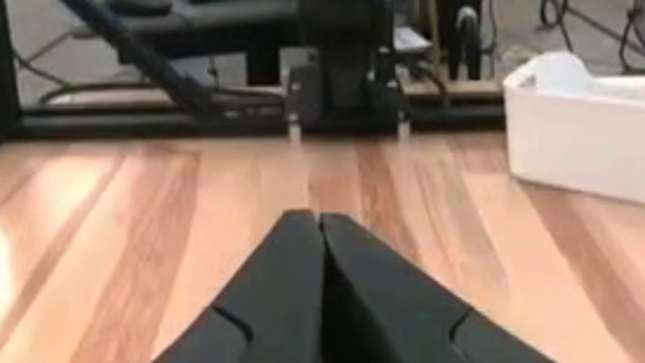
Query: What is the distance between the camera and point (22, 234), in mm? Roughly is fine.
Result: ~585mm
Query: From where the camera stands, is point (111, 347) or point (575, 76) closer?
Result: point (111, 347)
Query: Tell me how far into the scene point (467, 357) sits, measured from the camera. Use mm. Roughly is fine.
Result: ~69mm
Query: When you look at this photo, can you tell me which of the two, point (627, 64) or point (278, 60), is positioned farther away from the camera that took it?
Result: point (627, 64)
Query: Report the depth value at point (257, 50). Use mm. Roughly is fine.
Result: ~1073mm
